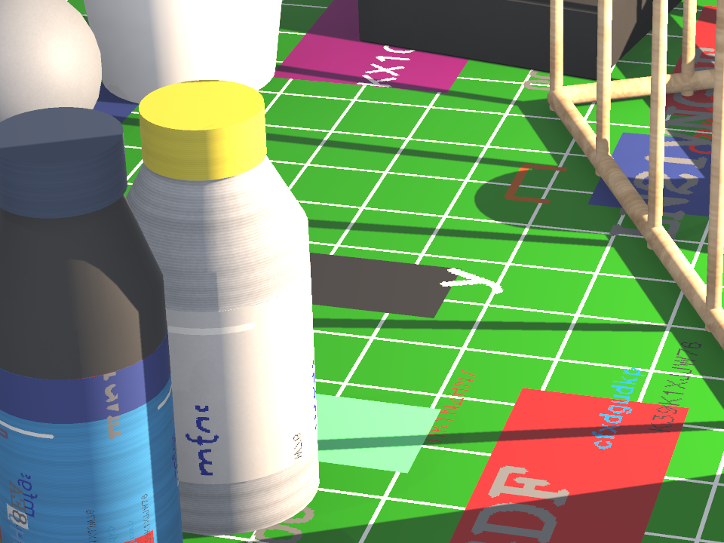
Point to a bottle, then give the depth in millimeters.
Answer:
(230,306), 610 millimeters

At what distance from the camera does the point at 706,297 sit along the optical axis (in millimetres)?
721

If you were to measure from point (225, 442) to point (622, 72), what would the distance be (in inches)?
12.35

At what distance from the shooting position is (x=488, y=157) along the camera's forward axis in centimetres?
83.2

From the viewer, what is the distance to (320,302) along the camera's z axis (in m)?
0.75

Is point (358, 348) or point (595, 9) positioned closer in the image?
point (358, 348)

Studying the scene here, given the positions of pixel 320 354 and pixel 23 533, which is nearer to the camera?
pixel 23 533

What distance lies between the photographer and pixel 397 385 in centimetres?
70.3

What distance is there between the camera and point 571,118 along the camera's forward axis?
841 millimetres

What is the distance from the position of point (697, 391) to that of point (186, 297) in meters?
0.16

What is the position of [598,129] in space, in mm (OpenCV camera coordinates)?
(75, -45, 810)

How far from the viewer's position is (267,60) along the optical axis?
2.907 ft

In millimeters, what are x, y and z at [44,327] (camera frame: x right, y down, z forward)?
(-69, 12, 558)

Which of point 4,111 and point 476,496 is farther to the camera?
point 4,111

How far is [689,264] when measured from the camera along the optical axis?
74.6 centimetres

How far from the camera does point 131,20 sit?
0.86 m

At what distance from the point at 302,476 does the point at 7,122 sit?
131 millimetres

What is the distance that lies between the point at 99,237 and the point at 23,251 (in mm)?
17
